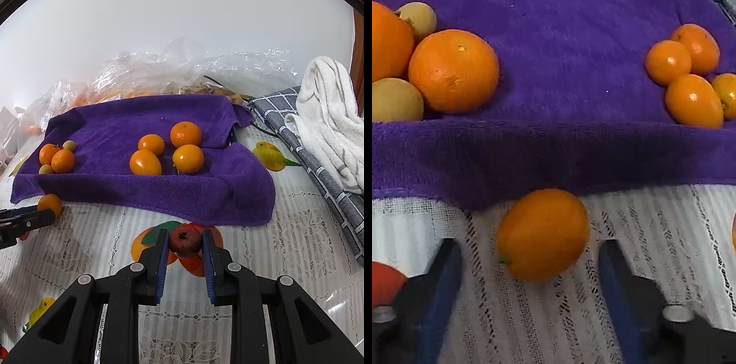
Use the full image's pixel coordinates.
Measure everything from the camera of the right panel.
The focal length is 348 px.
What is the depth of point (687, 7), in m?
0.29
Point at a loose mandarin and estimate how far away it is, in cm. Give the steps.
Location: (542, 234)
Edge pixels: (504, 265), (582, 203)
Apparent size = √((582 - 504)² + (265 - 203)²) = 100 px
Actual size ≈ 3.5 cm
Depth = focal length · actual size / apparent size = 348 · 3.5 / 100 = 12.2 cm
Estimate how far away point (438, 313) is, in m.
0.08
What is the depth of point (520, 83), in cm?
17.8
